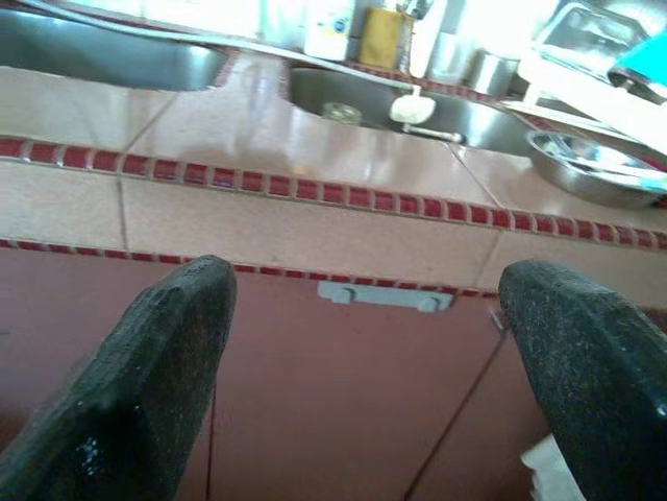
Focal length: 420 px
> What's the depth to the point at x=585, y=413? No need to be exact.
The depth is 0.07 m.
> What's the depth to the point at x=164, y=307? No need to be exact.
The depth is 0.07 m.
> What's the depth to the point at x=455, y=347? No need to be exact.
The depth is 0.49 m.
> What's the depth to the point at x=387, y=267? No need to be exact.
The depth is 0.34 m.
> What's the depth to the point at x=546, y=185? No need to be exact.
The depth is 0.40 m.
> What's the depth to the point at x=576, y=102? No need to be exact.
The depth is 0.60 m.
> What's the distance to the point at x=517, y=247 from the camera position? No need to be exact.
About 0.34 m from the camera.
